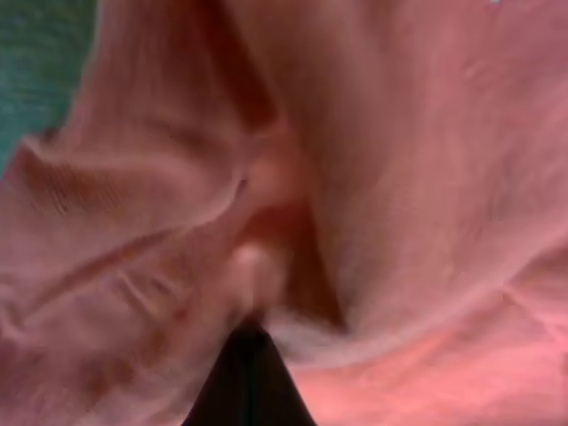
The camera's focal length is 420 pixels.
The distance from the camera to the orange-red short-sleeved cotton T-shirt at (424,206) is 9 cm.
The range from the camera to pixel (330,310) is 10 cm.
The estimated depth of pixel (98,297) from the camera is 9 cm.
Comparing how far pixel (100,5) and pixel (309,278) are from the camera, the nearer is pixel (100,5).
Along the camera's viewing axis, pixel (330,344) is 10 cm out.
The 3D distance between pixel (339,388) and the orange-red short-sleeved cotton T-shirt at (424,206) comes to 6 cm.
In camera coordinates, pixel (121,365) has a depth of 10 cm.
